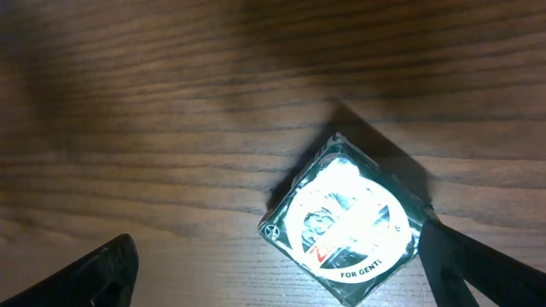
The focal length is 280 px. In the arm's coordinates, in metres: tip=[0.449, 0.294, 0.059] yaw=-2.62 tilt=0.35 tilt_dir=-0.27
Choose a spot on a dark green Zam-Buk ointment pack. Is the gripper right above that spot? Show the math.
Dark green Zam-Buk ointment pack: at (344, 224)
Spot straight below the gripper: (291, 210)
Error right in the image: about 0.024 m
Error up in the image: about -0.005 m
Image right, in the arm's axes = (cos(yaw), sin(yaw)) = (cos(-2.62), sin(-2.62)) = (-0.867, -0.498)
Image up, in the arm's axes = (-sin(yaw), cos(yaw)) = (0.498, -0.867)
Move = error right * image right + error up * image up = 0.024 * (-0.867, -0.498) + (-0.005) * (0.498, -0.867) = (-0.023, -0.008) m
Goal = tip + move = (0.449, 0.294) + (-0.023, -0.008) = (0.426, 0.286) m
Length of the move = sqrt((-0.023)^2 + (-0.008)^2) = 0.024 m
Lined up (within 0.02 m)? 0.024 >= 0.02, so no
